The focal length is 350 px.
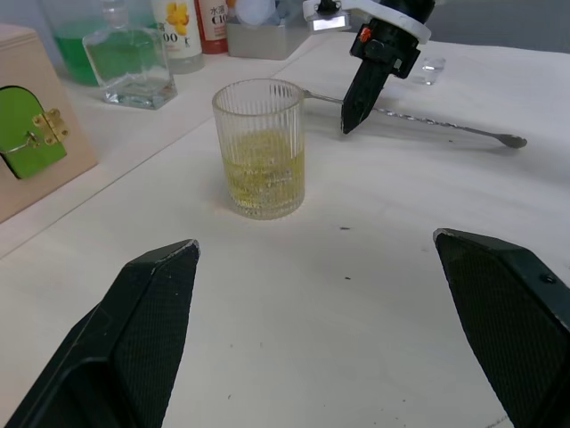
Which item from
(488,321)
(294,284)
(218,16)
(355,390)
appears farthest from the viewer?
(218,16)

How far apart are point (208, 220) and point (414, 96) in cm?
31.3

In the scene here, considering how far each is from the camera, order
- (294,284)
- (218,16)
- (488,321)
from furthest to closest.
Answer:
(218,16) → (294,284) → (488,321)

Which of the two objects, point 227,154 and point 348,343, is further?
point 227,154

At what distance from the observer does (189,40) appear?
0.518 metres

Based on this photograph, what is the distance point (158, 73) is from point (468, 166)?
1.236ft

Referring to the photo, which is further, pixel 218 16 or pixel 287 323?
pixel 218 16

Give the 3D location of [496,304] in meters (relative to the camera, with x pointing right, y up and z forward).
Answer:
(0.045, -0.019, 0.075)

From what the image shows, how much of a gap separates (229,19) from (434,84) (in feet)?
1.098

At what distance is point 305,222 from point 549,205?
0.658 feet

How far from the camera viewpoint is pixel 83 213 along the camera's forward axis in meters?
0.311

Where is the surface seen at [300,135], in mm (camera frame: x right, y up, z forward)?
(12, 58, 263)

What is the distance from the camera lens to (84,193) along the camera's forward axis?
33.2 centimetres

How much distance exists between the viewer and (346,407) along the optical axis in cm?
17.9

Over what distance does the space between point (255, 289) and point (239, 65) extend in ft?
1.426

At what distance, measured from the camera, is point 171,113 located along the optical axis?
1.474 feet

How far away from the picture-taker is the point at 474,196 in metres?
0.299

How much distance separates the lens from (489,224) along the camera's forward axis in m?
0.273

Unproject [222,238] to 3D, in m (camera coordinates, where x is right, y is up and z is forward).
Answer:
(-0.049, -0.019, 0.279)

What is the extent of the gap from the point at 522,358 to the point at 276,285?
0.182 meters

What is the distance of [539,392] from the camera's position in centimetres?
6.3

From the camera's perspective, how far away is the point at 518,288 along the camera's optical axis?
6.8cm

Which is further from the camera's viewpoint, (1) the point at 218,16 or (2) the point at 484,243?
(1) the point at 218,16
